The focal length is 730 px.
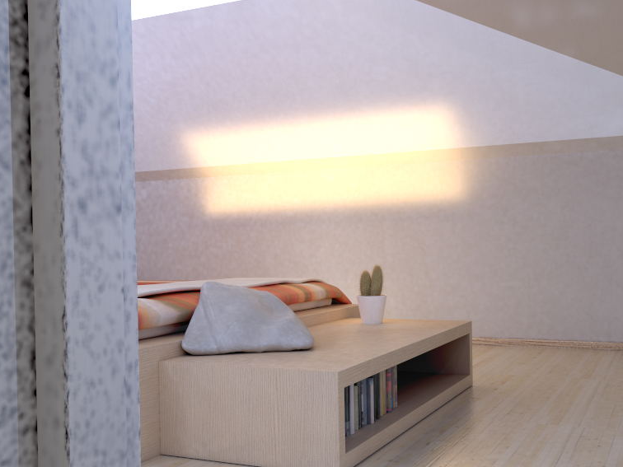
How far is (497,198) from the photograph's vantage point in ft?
15.6

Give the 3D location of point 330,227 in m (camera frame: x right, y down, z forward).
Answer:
(0.14, -0.04, 5.31)

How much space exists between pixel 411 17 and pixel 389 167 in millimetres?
1148

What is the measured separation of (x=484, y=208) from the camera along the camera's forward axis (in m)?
4.80

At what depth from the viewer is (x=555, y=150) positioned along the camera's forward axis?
4.58m

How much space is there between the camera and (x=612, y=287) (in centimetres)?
443

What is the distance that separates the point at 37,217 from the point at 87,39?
159mm

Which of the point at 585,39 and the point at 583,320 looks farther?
the point at 583,320

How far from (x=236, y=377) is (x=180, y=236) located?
3791mm

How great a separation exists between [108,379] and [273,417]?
159cm

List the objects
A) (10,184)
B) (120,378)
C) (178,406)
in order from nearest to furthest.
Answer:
(10,184) < (120,378) < (178,406)

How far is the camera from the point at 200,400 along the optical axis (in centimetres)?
231

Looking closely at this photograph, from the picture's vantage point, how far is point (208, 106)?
5292 mm

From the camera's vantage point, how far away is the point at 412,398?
114 inches

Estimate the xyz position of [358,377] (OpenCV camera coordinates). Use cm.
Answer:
(14, 44, 222)

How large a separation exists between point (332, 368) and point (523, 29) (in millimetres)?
2739

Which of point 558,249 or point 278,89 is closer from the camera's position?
point 558,249

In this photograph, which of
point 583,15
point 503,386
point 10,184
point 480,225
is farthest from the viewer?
point 480,225

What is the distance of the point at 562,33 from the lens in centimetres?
404

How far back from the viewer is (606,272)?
4443 mm

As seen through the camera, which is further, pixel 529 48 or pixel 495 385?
pixel 529 48

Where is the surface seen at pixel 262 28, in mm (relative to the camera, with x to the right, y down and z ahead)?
(-308, -1296, 4685)

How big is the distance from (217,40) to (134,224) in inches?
172
